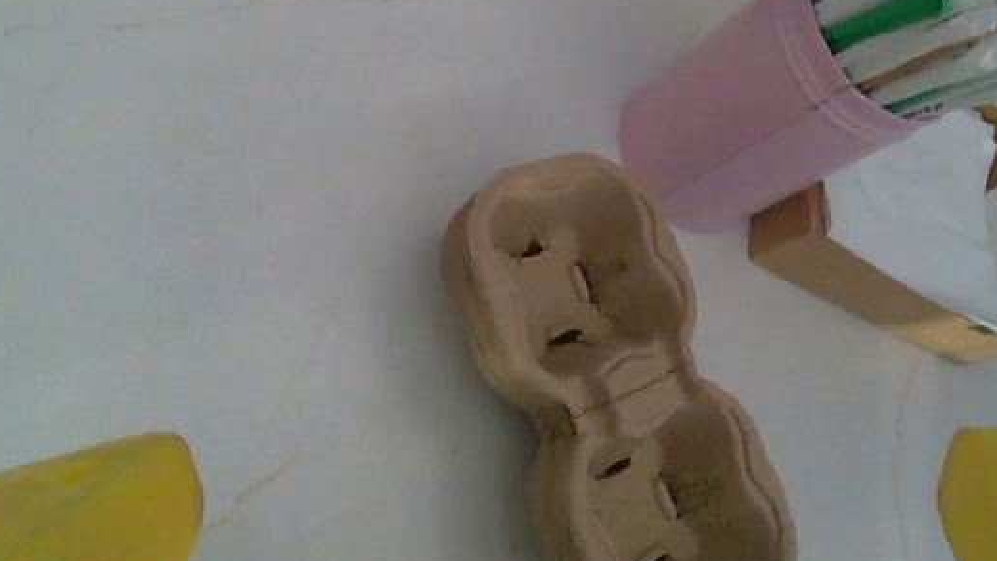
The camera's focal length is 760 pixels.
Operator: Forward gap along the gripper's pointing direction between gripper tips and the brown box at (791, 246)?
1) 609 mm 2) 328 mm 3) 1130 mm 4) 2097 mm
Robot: 2
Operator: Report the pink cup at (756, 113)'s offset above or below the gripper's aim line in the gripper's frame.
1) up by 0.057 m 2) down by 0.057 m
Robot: 2
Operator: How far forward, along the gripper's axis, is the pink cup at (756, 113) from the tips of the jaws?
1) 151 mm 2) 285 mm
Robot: 2
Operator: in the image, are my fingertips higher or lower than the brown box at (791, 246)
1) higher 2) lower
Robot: 2
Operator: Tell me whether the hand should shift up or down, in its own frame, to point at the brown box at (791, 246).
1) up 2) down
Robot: 2
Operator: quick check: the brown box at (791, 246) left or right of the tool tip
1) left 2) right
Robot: 2
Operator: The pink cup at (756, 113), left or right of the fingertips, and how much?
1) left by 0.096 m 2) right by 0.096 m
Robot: 2
